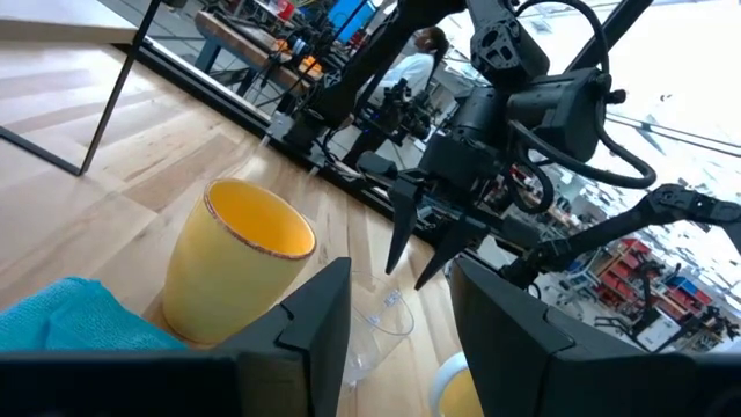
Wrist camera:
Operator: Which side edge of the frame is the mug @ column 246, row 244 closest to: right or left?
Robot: Left
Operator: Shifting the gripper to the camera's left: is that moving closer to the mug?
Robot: Yes
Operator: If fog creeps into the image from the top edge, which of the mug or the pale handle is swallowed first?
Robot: The mug
